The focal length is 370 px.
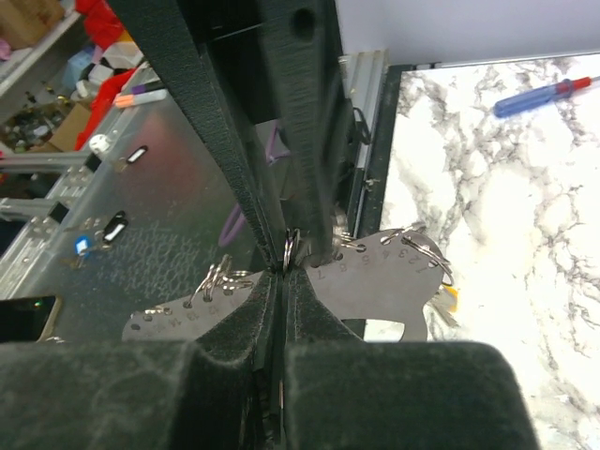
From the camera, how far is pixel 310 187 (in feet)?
0.42

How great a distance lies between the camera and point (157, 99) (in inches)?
30.66

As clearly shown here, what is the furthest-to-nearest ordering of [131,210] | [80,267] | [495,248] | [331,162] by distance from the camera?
1. [131,210]
2. [80,267]
3. [495,248]
4. [331,162]

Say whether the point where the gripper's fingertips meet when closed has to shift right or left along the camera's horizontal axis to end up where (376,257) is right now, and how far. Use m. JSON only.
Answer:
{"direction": "right", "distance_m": 0.038}

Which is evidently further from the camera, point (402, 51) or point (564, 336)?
point (402, 51)

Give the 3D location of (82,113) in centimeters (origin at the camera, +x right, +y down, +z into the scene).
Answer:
(-114.6, -59.3, 189.5)

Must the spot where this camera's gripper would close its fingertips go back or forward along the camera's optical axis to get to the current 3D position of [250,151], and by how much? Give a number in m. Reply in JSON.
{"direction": "back", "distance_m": 0.018}

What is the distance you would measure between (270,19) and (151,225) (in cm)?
51.1

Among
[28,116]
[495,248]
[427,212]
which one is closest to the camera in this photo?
[495,248]

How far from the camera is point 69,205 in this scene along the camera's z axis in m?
0.65

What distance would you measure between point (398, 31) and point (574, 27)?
0.26 metres

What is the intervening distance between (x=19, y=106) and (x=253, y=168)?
2511 mm

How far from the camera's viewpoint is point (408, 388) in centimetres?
3.0

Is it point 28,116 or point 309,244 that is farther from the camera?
point 28,116

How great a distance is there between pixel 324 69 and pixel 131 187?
0.59 m

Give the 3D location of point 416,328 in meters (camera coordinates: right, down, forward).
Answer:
(0.054, 0.048, 0.175)

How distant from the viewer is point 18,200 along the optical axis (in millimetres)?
665

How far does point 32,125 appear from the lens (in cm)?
199.0

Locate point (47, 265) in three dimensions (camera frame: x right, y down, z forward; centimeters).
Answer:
(-40.6, 6.1, 57.7)

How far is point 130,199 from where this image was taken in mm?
615

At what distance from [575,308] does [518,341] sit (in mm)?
63

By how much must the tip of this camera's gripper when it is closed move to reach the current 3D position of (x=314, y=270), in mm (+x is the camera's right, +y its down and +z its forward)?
(11, -1, 12)

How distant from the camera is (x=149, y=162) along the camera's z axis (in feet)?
2.16

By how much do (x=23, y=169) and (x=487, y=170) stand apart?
2.865ft

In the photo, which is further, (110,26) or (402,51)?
(110,26)

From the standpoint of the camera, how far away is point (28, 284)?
1.852 ft

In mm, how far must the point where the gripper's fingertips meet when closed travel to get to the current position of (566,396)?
307
